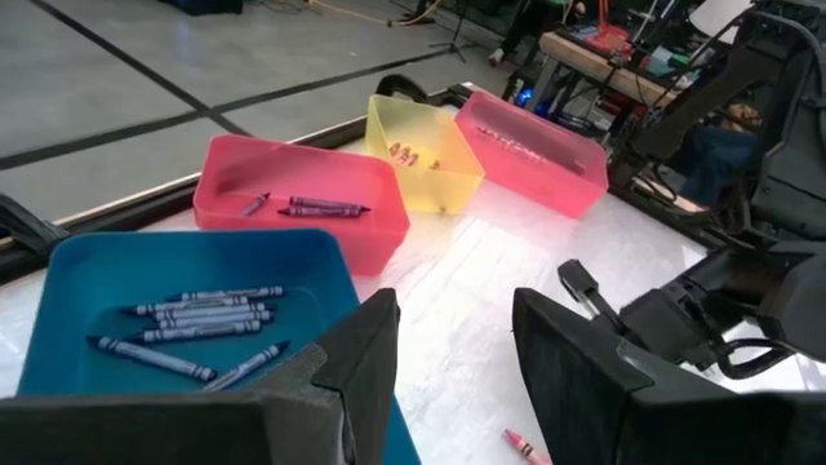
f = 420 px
lateral offset of the teal bin at (78, 284) from the gripper fingers, in centimeters?
Answer: 23.8 cm to the left.
Along the approach vector, what's the offset from the TCP to the teal bin at (78, 284), in centimeters?
Answer: Roughly 15.2 cm.
